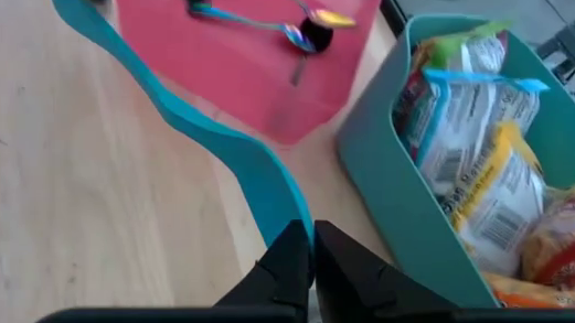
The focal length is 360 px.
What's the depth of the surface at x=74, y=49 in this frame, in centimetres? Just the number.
25.8
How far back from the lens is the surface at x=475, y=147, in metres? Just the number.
0.288
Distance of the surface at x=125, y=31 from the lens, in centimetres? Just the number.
26.6
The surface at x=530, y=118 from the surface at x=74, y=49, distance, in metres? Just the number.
0.364
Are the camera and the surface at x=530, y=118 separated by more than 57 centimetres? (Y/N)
N.
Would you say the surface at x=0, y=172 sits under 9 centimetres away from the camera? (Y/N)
N.
